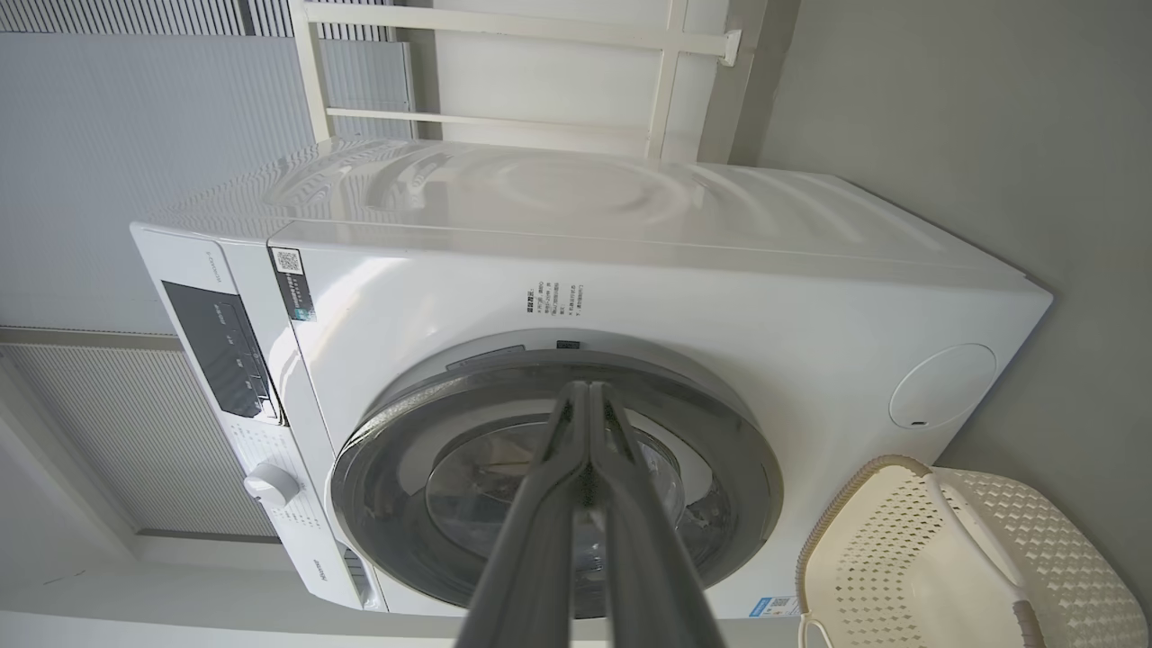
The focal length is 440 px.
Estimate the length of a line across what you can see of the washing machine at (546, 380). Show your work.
Physical span ≈ 73.6 cm
Edges: (196, 372), (985, 392)
Span in pixels = √((985 − 196)² + (392 − 372)²) = 789 px
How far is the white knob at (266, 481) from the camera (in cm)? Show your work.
Physical span ≈ 5.0 cm
Edges: (254, 469), (287, 502)
Span in pixels = √((287 − 254)² + (502 − 469)²) = 47 px
Distance = focal length × physical span / span in pixels = 440 × 5.0 / 47 = 46.8 cm
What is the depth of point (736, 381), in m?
0.395
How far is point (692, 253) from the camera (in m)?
0.363
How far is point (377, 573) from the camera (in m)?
0.568
